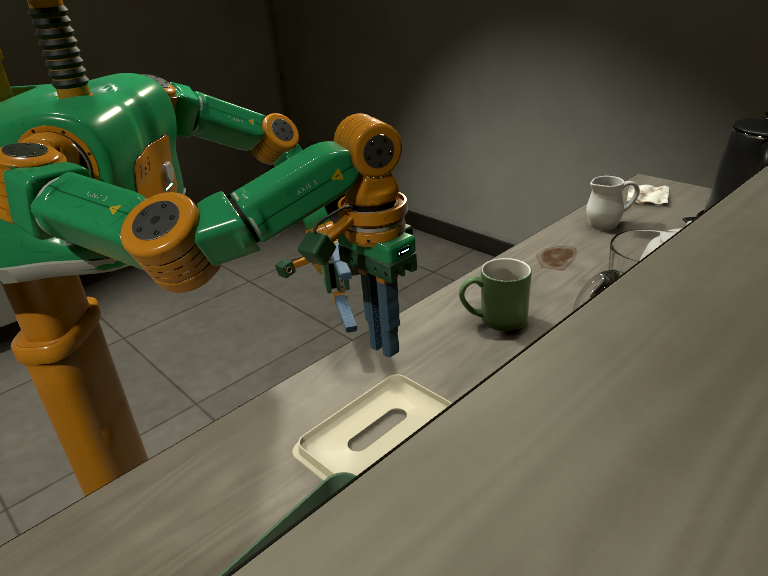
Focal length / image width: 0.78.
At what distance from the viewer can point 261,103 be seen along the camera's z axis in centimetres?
350.2

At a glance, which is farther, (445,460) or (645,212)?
(645,212)

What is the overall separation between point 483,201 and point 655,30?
3.335ft

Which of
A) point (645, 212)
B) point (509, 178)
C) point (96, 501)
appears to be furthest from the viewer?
point (509, 178)

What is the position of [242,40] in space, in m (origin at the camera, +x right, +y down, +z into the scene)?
(-0.770, -1.347, 3.298)

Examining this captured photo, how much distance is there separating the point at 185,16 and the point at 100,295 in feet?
4.778

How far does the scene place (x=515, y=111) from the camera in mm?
2454

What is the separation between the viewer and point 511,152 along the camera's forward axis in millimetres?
2548

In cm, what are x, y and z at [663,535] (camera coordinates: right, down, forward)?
(10.4, 9.2, 22.6)

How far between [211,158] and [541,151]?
73.69 inches

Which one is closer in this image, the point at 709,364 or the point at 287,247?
the point at 709,364

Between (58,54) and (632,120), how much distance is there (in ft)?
6.224

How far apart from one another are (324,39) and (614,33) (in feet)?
5.199

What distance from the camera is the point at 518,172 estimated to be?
100.87 inches

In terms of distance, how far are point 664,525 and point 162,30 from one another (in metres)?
3.305

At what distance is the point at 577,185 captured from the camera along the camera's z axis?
2.380 m

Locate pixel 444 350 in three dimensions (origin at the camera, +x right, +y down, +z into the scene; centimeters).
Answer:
(9.5, 9.8, 94.9)

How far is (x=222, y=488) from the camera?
73.6cm

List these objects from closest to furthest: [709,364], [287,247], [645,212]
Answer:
[709,364]
[645,212]
[287,247]

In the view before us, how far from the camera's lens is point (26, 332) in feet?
2.952

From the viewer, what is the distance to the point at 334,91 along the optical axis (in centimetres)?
322.7

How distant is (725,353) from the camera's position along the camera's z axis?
31.6 cm
